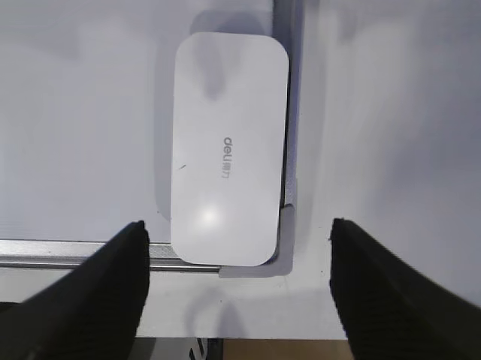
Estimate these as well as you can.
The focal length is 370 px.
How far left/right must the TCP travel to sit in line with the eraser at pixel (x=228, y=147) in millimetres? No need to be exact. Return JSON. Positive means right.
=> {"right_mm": -4}
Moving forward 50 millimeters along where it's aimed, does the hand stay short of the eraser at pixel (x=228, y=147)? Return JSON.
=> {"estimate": true}
